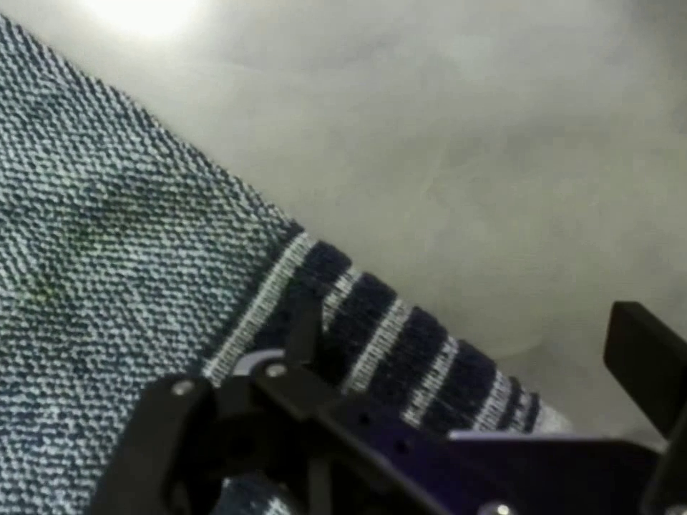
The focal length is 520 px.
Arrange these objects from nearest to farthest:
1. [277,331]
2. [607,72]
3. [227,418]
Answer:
[227,418] < [277,331] < [607,72]

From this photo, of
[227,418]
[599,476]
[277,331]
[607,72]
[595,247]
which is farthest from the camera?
[607,72]

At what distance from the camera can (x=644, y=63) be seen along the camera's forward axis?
216 millimetres

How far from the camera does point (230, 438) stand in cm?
11.3

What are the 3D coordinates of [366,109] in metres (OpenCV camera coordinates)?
(0.009, -0.059, 0.208)

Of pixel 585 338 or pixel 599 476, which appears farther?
pixel 585 338

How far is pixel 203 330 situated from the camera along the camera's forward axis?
0.167 m

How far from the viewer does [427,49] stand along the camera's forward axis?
21.6 cm

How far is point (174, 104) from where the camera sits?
207 millimetres

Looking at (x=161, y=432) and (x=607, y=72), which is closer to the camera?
(x=161, y=432)

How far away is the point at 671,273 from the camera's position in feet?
0.631

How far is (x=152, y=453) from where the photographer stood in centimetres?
9.0

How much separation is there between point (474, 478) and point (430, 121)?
0.521ft

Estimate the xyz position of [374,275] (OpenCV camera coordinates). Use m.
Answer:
(0.011, 0.006, 0.190)

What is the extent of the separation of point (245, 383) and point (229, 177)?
0.088 meters

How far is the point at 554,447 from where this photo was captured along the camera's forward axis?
9.2 centimetres

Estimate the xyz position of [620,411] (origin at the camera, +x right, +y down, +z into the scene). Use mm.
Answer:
(97, 54, 179)

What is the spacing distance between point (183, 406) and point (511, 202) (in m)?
0.144

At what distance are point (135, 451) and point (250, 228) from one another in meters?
0.093

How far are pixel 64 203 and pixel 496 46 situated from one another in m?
0.175

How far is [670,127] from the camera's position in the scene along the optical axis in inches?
8.21

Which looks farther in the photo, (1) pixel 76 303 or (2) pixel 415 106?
(2) pixel 415 106

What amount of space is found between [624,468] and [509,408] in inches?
2.82
